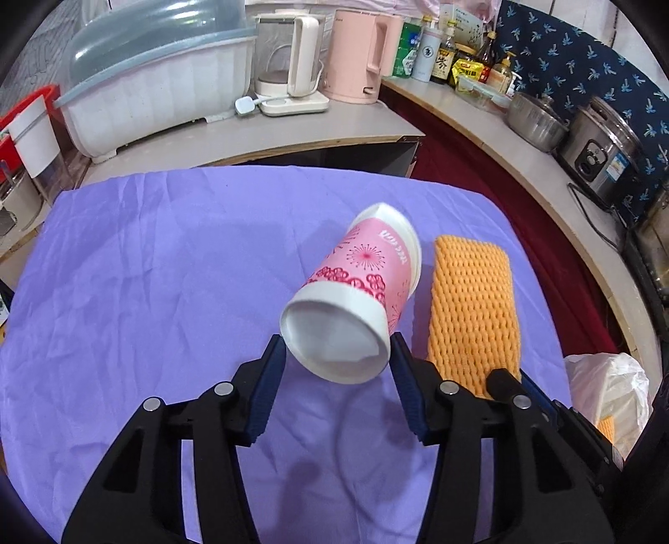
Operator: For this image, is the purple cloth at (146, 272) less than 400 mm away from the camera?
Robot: yes
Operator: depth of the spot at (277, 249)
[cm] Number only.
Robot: 21.5
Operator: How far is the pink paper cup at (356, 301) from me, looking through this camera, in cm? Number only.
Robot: 9.7
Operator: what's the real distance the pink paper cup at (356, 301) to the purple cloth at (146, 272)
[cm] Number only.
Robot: 19.0
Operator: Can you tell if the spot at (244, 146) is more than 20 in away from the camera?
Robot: no
